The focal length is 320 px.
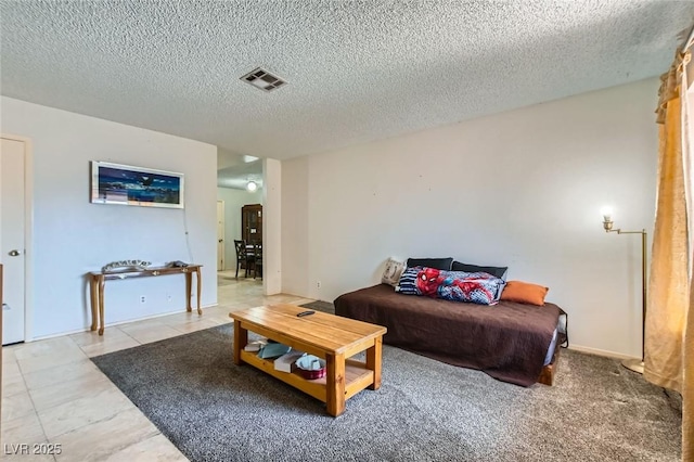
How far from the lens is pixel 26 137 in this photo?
3264 millimetres

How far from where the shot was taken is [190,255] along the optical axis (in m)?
4.61

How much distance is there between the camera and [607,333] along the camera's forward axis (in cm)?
296

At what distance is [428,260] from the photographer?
3918mm

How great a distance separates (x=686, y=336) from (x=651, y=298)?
1278 millimetres

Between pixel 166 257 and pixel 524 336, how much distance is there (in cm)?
433

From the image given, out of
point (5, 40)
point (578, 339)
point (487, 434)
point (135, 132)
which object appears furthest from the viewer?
point (135, 132)

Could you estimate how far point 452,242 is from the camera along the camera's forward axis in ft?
12.8

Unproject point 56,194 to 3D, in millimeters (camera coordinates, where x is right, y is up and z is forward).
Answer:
(-3179, 398, 3467)

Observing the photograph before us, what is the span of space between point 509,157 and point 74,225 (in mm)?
4951

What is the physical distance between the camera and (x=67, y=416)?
79.0 inches

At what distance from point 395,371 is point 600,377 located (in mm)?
1600

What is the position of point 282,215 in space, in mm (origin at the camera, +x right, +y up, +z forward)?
(-1205, 294, 5910)

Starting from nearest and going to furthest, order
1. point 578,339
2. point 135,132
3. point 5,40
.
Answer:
point 5,40, point 578,339, point 135,132

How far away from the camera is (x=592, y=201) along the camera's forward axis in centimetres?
305

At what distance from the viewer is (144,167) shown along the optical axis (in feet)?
13.5

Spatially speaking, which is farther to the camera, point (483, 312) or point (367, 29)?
point (483, 312)

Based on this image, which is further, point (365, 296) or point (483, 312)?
point (365, 296)

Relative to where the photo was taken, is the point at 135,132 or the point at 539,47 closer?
the point at 539,47

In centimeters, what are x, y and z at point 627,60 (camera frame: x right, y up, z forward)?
(221, 134, 249)

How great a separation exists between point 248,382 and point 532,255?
9.89 ft

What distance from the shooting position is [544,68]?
2.62 metres

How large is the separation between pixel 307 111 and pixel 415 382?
2.85 meters
